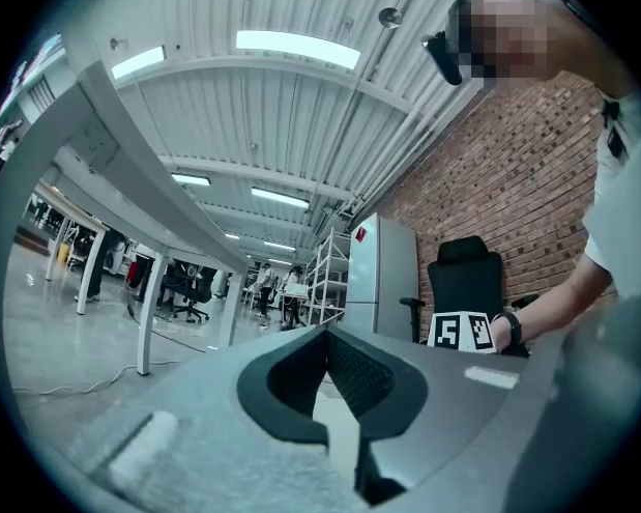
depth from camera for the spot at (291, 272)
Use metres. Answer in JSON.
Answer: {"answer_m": 3.57}
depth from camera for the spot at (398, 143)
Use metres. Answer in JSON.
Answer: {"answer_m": 1.63}
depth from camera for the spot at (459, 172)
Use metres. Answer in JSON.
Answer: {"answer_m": 1.03}
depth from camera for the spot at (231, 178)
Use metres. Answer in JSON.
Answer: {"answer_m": 2.96}
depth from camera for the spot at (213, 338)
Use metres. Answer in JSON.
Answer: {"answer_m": 1.45}
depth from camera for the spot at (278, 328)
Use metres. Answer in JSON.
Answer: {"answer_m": 2.95}
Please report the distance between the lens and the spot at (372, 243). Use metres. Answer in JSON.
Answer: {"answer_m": 1.35}
